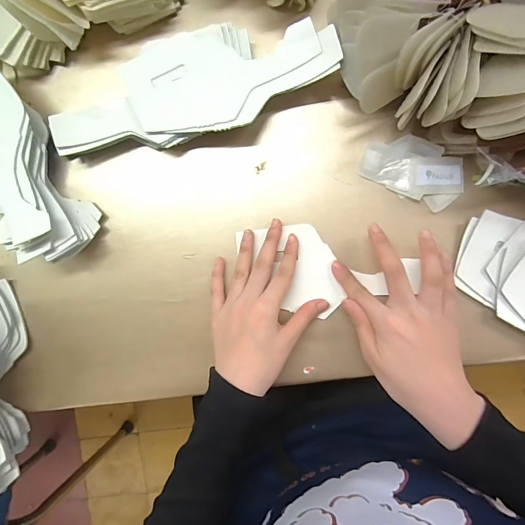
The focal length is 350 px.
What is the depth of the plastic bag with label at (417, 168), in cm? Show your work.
Endpoints: (369, 145), (462, 192)
Real span ≈ 10.2 cm
Span in the image = √((462 - 369)² + (192 - 145)²) = 104 px
Depth = focal length × real span / span in the image = 350 × 10.2 / 104 = 34.3 cm
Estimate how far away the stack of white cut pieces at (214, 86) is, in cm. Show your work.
Endpoints: (50, 127), (339, 41)
Real span ≈ 29.1 cm
Span in the image = √((339 - 50)² + (127 - 41)²) = 302 px
Depth = focal length × real span / span in the image = 350 × 29.1 / 302 = 33.7 cm
